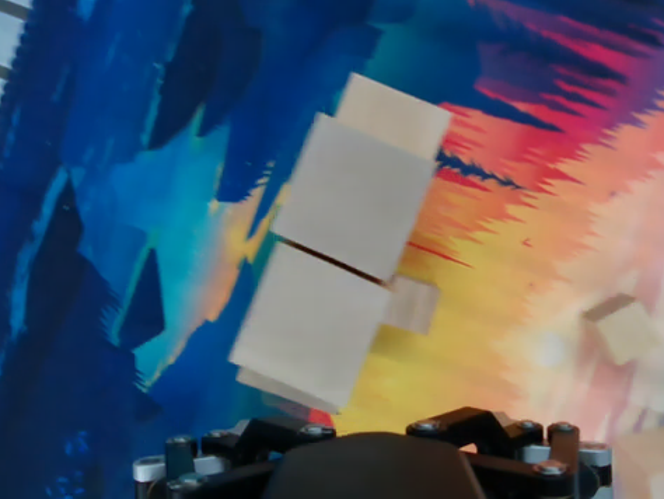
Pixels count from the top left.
> What's the grasp width for the block seen at x=362, y=181? Reply in plain English.
The real-world width of the block seen at x=362, y=181 is close to 5.9 centimeters.
> Tell me the distance from the viewpoint to the block seen at x=362, y=181. Reply in plain English.
From where the picture was taken, the block seen at x=362, y=181 is about 28.7 centimeters away.
